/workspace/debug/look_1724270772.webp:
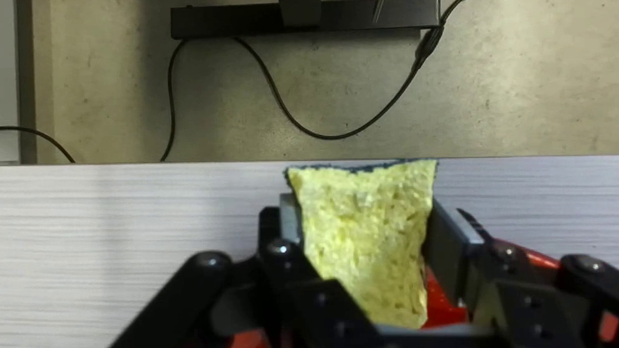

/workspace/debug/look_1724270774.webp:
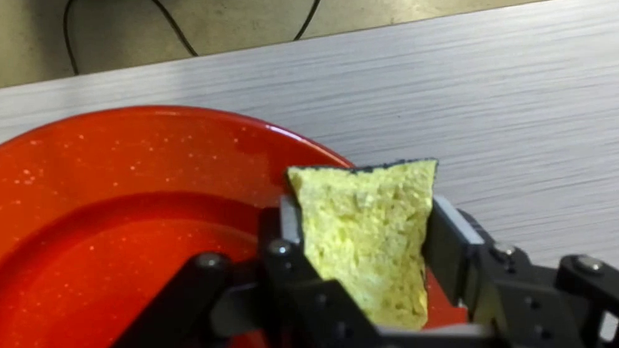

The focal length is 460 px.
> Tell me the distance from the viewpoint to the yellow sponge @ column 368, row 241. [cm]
15.4 centimetres
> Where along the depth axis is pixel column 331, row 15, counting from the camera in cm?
108.5 centimetres
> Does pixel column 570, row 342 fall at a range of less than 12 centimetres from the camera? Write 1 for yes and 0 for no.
1
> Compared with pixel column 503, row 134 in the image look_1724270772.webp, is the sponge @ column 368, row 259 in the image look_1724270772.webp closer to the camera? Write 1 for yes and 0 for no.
1
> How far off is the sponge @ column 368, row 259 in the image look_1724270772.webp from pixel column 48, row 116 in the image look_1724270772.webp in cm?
118.4 centimetres
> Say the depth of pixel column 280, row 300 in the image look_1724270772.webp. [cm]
10.6 centimetres
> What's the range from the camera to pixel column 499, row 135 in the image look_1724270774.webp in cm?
20.5 centimetres
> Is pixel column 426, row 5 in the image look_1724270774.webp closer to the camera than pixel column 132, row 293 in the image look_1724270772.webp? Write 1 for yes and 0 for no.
0
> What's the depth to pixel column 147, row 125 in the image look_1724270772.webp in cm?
111.3 centimetres
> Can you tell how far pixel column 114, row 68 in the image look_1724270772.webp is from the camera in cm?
110.7 centimetres
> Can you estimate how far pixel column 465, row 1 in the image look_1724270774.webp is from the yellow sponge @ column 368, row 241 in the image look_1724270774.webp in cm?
110.9 centimetres
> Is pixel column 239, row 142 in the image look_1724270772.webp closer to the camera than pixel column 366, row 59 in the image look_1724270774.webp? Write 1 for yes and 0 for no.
0
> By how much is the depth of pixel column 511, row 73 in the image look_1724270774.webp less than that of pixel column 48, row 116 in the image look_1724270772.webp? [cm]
91.1 centimetres
